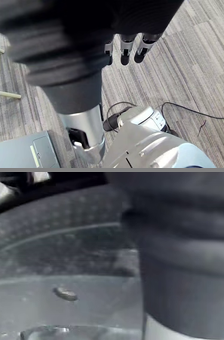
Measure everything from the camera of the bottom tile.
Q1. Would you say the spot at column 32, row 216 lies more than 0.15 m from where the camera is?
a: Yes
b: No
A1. b

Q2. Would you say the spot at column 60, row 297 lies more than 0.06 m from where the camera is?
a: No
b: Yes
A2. b

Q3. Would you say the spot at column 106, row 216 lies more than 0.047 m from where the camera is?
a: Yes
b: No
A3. a

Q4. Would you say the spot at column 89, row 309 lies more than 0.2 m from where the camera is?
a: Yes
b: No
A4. b

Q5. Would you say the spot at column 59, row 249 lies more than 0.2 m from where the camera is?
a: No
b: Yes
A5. a

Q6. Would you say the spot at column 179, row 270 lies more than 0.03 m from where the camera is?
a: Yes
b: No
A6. a

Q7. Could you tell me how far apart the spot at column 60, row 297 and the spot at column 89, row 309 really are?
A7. 0.015 m

